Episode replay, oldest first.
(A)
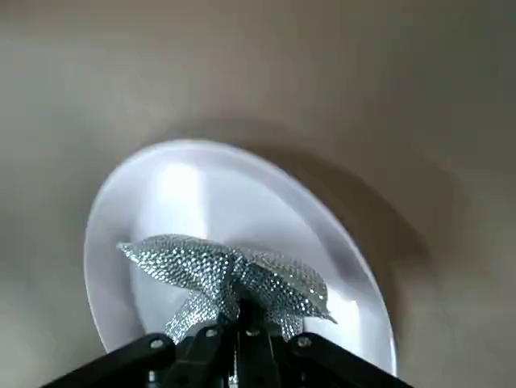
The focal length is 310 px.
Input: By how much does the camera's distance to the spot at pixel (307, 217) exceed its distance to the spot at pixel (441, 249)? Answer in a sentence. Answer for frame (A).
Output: The extra depth of the spot at pixel (307, 217) over the spot at pixel (441, 249) is 2.1 cm.
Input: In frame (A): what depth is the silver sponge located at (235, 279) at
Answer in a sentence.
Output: In camera coordinates, the silver sponge located at (235, 279) has a depth of 13.1 cm.
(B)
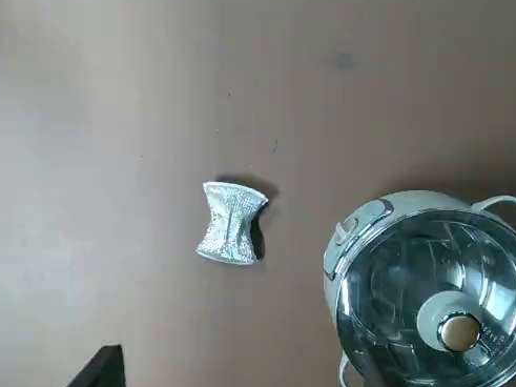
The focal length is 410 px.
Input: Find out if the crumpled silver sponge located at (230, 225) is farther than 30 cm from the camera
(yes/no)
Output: yes
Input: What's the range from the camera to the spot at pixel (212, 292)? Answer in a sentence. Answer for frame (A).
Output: The range from the camera to the spot at pixel (212, 292) is 13.4 cm.
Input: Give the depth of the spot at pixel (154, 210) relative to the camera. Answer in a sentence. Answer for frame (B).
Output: From the look of it, the spot at pixel (154, 210) is 61.2 cm from the camera.
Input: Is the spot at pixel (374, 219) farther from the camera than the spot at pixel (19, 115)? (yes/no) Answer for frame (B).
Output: no
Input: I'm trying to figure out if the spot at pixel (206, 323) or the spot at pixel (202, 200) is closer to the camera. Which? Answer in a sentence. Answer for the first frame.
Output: In the depth comparison of the spot at pixel (206, 323) and the spot at pixel (202, 200), the closer one is the spot at pixel (206, 323).
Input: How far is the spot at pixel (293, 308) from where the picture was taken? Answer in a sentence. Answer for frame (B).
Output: Along the camera's viewing axis, the spot at pixel (293, 308) is 61.4 cm out.
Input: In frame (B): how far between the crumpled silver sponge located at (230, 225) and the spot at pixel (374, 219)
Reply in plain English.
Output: Straight-line distance, the crumpled silver sponge located at (230, 225) to the spot at pixel (374, 219): 20.5 cm.
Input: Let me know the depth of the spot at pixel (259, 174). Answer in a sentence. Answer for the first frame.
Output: The spot at pixel (259, 174) sits 14.7 cm from the camera.
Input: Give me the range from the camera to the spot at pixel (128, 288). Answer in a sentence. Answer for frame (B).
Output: Seen from the camera, the spot at pixel (128, 288) lies at a depth of 63.3 cm.
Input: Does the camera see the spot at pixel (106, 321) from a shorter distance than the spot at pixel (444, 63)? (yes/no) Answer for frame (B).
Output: no
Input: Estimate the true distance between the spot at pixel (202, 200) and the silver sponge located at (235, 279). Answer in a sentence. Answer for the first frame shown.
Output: The spot at pixel (202, 200) and the silver sponge located at (235, 279) are 5.4 cm apart.
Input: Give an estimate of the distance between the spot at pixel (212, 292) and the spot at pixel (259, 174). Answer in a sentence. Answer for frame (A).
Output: The spot at pixel (212, 292) and the spot at pixel (259, 174) sit about 5.7 cm from each other.
